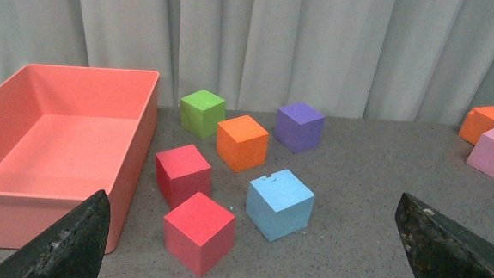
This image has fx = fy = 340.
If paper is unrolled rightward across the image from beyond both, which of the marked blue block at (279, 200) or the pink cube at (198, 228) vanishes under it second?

The marked blue block.

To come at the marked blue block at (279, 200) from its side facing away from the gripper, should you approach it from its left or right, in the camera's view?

Right.

